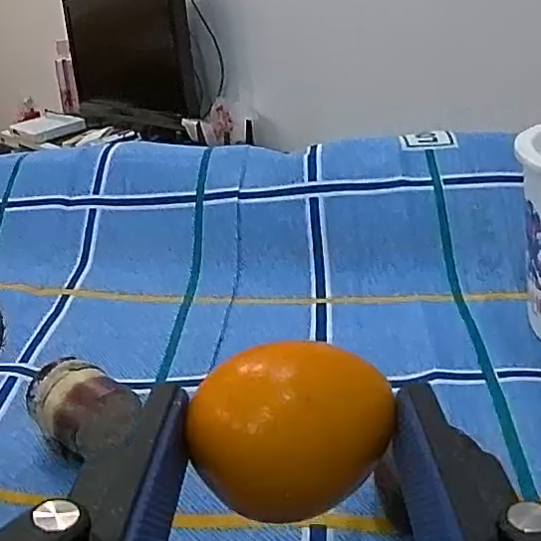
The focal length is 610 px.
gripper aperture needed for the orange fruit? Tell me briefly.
Edge to edge, the orange fruit spans 3.7 cm.
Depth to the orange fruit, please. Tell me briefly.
From where the picture was taken, the orange fruit is about 10.3 cm away.
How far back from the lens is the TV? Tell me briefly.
The TV appears at a camera distance of 192.1 cm.
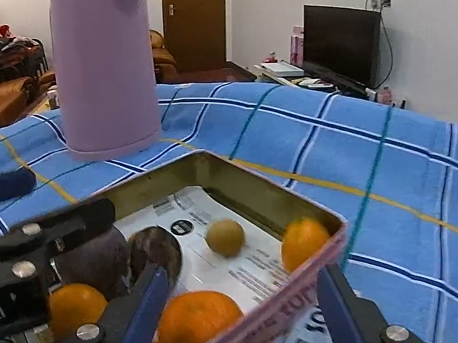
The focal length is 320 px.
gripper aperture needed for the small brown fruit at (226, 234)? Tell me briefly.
Edge to edge, the small brown fruit at (226, 234) spans 2.7 cm.
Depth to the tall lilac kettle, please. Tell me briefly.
From where the picture was taken, the tall lilac kettle is about 29.6 cm away.
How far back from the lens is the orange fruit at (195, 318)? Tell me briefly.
The orange fruit at (195, 318) appears at a camera distance of 14.1 cm.
